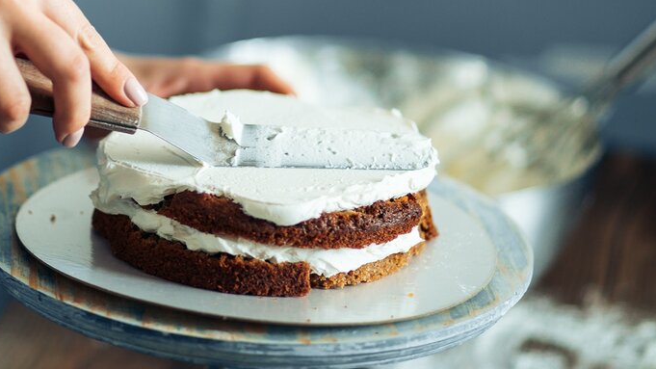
Question: How long is the white ceramic plate please? No need to be exact. Say it as you would aloud.
Answer: Twenty-two centimetres

Question: Report the point-to-point distance between the offset spatula near (223, 146) and the white ceramic plate near (320, 306). No need to be exact. Say it as you would aloud.
Answer: Ten centimetres

Question: Tell me how far into the scene the white ceramic plate sits, measured from the camera. No need to be exact. Say it as you would aloud.
Answer: Seventy-eight centimetres

